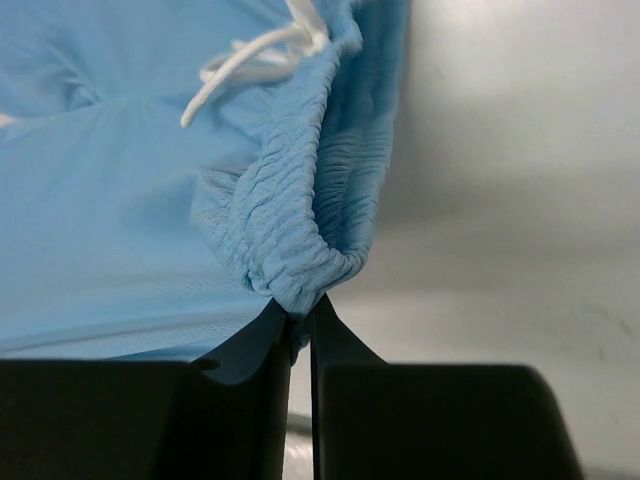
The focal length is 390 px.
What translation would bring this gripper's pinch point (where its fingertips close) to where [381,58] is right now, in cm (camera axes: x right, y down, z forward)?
(4.5, -13.5, 9.7)

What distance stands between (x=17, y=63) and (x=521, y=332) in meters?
0.49

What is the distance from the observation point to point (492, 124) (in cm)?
24.6

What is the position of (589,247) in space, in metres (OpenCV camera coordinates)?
(0.174, 0.001, 0.250)

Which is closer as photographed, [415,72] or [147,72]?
[415,72]

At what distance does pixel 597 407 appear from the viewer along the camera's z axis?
0.29m

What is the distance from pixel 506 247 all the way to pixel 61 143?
37.1 centimetres

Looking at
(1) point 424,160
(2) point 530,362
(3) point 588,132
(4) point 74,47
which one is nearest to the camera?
(3) point 588,132

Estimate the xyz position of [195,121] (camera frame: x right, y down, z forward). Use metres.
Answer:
(-0.089, -0.089, 0.278)

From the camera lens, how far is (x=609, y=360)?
0.893 feet

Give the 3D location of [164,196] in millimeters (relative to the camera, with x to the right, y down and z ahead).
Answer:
(-106, -34, 266)

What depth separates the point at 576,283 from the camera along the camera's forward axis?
262 millimetres

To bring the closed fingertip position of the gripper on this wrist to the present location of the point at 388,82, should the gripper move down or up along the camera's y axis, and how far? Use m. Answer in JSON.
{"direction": "up", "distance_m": 0.117}

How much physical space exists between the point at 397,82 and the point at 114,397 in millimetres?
251

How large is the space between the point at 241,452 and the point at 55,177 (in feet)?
1.17

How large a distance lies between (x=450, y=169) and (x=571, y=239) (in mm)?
90

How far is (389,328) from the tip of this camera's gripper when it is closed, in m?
0.21

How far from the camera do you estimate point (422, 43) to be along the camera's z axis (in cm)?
24.4

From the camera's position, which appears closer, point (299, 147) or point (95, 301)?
point (299, 147)

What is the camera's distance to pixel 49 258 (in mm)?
300

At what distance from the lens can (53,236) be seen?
306 mm

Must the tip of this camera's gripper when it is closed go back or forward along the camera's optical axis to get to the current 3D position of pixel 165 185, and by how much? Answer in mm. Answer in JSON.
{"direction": "forward", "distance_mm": 117}

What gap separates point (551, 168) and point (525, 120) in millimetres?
34

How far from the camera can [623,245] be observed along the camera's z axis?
9.52 inches

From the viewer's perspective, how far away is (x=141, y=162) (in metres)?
0.29

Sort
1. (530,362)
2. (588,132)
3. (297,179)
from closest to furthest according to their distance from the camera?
1. (297,179)
2. (588,132)
3. (530,362)

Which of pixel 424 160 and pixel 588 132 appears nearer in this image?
pixel 588 132
